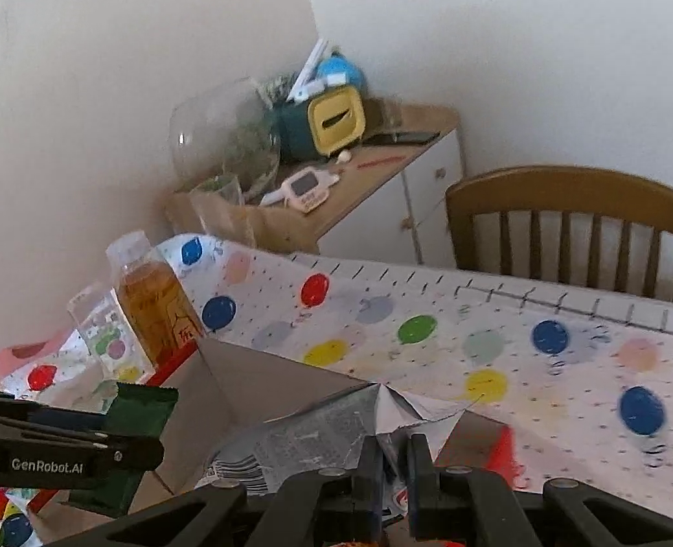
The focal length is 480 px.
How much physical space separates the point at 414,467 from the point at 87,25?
2.943 ft

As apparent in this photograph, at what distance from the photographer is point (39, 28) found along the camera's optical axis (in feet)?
2.046

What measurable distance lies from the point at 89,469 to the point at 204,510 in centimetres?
13.7

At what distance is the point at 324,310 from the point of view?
0.579m

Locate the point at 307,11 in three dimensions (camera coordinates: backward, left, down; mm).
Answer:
(-1131, 90, -680)

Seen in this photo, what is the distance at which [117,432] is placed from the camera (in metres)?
0.253

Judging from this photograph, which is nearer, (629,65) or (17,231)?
(17,231)

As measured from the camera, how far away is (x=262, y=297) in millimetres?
619

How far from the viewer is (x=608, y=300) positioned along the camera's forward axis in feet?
1.495

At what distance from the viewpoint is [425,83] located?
110.8cm

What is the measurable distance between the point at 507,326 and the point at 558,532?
42.2cm

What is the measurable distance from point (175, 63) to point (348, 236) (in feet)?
1.638

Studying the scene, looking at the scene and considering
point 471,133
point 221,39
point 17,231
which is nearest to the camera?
point 17,231

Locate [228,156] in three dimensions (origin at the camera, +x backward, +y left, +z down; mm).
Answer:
(-884, 205, -221)

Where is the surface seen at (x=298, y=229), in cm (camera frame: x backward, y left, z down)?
(-71.9, 5.7, -6.5)

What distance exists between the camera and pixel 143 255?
0.446m

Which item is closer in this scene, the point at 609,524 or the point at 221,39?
the point at 609,524

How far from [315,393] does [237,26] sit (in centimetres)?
91.2

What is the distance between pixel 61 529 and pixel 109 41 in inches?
30.68

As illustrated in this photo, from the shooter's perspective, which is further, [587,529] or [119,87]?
[119,87]

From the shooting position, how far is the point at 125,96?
0.786 meters

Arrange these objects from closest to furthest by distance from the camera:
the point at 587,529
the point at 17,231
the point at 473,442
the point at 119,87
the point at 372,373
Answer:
1. the point at 587,529
2. the point at 473,442
3. the point at 372,373
4. the point at 17,231
5. the point at 119,87

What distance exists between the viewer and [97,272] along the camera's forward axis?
0.787 metres
